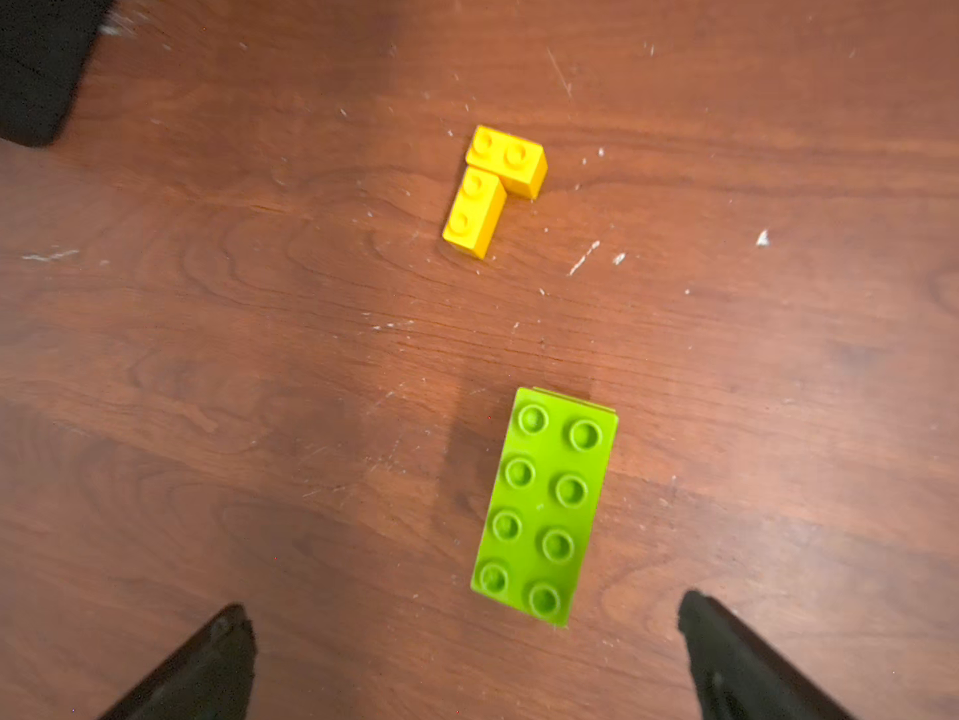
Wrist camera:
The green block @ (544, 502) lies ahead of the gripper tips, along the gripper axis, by 4 cm.
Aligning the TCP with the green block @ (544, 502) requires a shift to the right.
